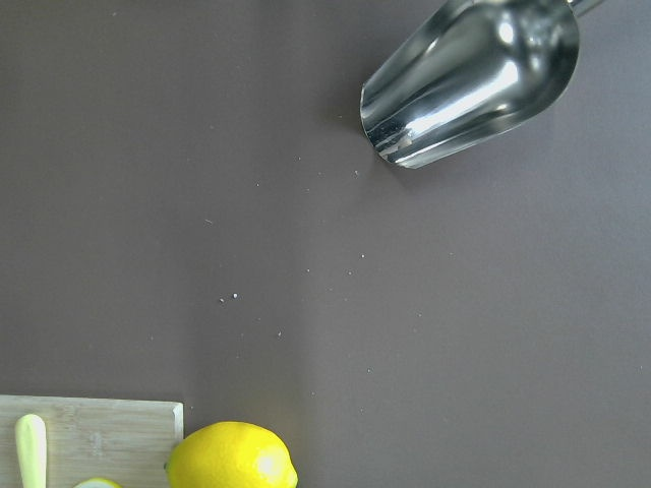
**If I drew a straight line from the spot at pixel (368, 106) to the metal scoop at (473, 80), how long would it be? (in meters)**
0.072 m

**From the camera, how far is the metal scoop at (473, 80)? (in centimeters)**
31.5 cm

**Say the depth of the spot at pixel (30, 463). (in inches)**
14.0 in

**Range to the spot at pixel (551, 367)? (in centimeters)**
34.7 cm

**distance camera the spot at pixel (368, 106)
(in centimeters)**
33.4 cm

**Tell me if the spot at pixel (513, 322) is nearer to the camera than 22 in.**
yep

